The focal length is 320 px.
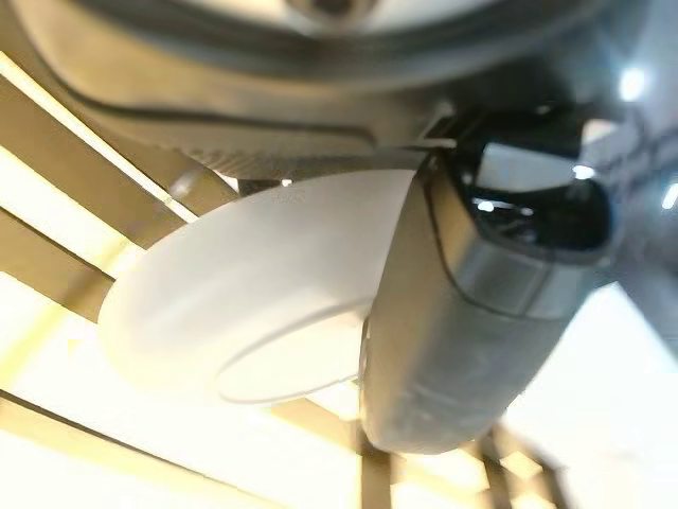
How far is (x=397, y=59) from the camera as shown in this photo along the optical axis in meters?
0.051

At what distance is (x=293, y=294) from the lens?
81mm

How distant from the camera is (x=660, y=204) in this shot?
0.296 metres

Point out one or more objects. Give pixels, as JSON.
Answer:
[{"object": "plate", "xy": [255, 287]}]

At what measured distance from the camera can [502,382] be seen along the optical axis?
0.188 feet

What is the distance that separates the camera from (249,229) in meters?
0.082

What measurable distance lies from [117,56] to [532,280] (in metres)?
0.066

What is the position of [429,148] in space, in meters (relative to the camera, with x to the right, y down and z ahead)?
(0.013, -0.021, 0.057)

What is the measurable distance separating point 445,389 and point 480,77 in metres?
0.058

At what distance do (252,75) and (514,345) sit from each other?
65mm

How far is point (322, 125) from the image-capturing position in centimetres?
6.2

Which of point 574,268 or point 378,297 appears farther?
point 378,297

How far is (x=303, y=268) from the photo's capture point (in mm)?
80

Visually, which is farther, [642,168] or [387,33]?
[642,168]

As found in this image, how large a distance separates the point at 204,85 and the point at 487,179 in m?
0.055

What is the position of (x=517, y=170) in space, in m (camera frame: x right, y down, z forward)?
(0.025, -0.015, 0.049)

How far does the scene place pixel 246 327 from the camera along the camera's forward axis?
8.2 cm
